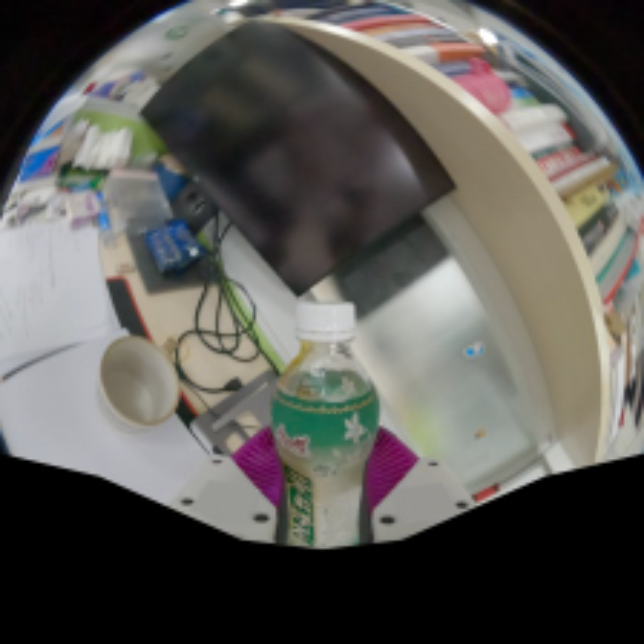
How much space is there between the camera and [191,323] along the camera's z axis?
15.16 inches

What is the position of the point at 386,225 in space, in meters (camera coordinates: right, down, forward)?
(0.095, -0.142, 0.348)

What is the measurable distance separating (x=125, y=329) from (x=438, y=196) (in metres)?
0.487

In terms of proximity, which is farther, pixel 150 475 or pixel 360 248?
pixel 360 248

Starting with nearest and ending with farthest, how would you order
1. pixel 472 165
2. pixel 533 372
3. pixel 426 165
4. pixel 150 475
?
pixel 150 475 → pixel 472 165 → pixel 426 165 → pixel 533 372

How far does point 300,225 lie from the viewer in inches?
14.34

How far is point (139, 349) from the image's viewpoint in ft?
0.657

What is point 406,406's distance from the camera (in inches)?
18.38

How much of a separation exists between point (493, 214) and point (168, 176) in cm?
58.8

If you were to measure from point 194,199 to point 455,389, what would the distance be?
0.656m

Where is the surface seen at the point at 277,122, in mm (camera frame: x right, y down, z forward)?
(-69, -305, 289)

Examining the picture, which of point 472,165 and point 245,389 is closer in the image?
point 472,165

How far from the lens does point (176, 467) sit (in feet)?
0.716

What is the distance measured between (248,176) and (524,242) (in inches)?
15.92

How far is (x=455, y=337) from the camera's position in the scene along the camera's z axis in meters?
0.417

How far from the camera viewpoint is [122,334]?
0.250m

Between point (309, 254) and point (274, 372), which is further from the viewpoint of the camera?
point (274, 372)

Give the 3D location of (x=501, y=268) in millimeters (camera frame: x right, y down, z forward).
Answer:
(309, -90, 345)

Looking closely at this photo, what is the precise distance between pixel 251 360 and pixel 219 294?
5.85 inches

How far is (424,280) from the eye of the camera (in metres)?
0.418

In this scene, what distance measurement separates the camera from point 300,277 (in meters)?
0.399

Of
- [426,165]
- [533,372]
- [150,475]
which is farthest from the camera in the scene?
[533,372]

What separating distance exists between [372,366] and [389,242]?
0.234m
